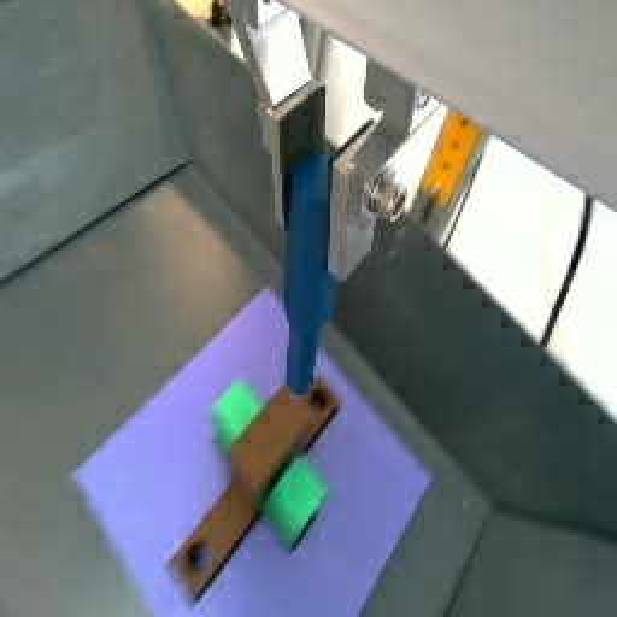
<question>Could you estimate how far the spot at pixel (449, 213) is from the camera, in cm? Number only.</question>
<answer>41.0</answer>
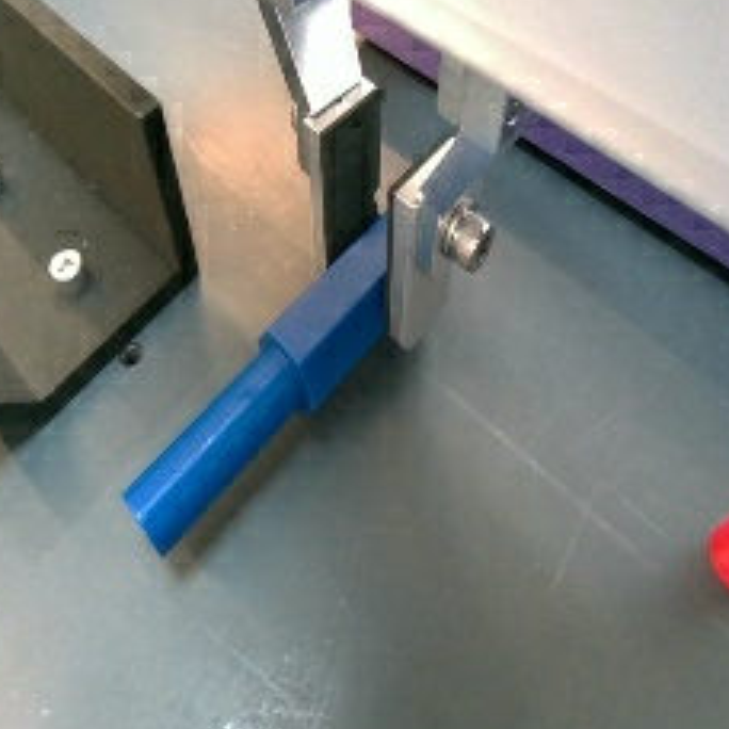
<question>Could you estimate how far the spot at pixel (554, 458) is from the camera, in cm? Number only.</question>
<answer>14.6</answer>
